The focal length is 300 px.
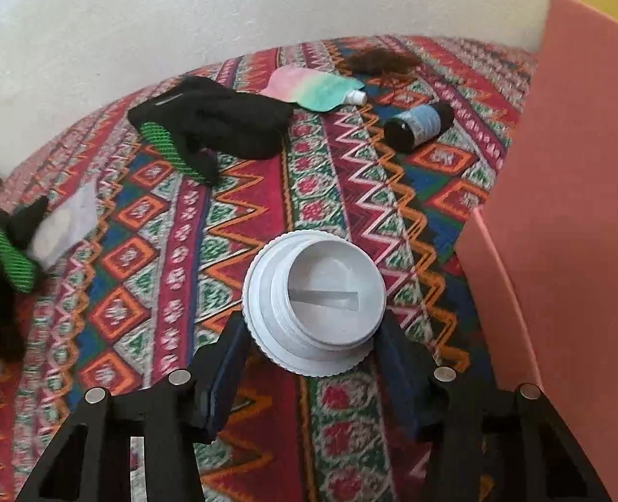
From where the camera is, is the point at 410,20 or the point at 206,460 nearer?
the point at 206,460

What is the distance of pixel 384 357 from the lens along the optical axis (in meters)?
0.099

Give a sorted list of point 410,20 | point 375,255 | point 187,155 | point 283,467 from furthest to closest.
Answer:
point 410,20 → point 187,155 → point 375,255 → point 283,467

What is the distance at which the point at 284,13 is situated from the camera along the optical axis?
0.368m

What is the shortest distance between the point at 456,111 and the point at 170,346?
0.877ft

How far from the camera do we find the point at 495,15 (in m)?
0.352

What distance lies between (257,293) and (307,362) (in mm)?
31

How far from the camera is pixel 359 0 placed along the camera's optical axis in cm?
35.5

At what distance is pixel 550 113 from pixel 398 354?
9.0 cm

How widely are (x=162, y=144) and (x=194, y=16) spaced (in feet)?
1.108

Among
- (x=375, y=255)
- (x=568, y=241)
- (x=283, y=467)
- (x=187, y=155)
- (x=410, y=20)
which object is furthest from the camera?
(x=410, y=20)

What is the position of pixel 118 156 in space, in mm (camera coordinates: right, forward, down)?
(-195, 250, -95)

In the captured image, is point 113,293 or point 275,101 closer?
point 113,293

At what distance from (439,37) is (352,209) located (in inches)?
15.28

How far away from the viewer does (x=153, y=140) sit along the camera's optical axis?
7.97 inches

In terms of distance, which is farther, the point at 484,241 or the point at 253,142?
the point at 253,142

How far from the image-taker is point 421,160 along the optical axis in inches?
7.27

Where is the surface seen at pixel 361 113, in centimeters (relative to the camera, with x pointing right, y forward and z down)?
(4.2, 22.3, -11.1)

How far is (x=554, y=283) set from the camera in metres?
0.071

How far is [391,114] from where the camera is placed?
0.217 m

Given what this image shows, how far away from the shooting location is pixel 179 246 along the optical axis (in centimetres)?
17.1

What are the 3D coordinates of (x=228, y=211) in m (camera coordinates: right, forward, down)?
(-0.050, 0.181, -0.024)
